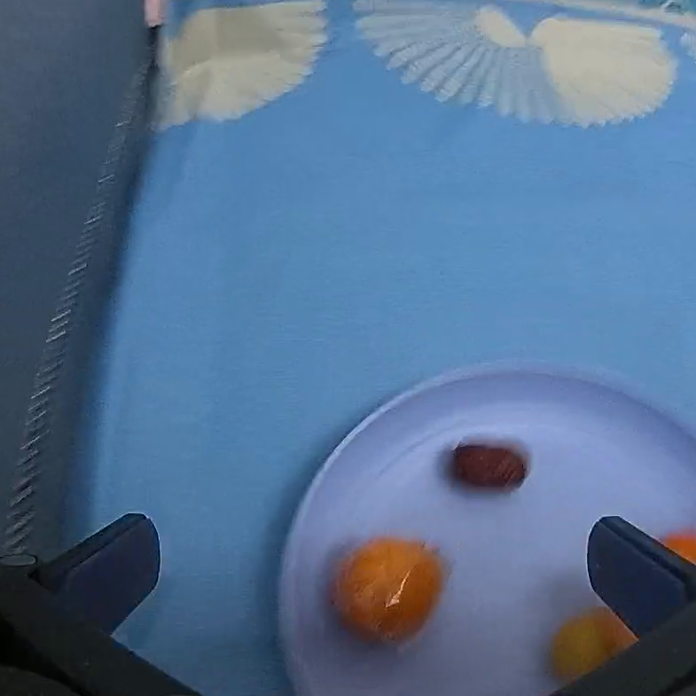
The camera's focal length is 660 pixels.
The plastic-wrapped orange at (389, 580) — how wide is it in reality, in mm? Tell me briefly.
37 millimeters

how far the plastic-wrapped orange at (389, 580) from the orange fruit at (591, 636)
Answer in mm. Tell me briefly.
My estimate is 76 millimeters.

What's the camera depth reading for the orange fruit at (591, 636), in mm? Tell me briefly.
Somewhere near 212 millimeters.

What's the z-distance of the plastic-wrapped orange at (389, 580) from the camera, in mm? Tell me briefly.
217 millimeters or so.

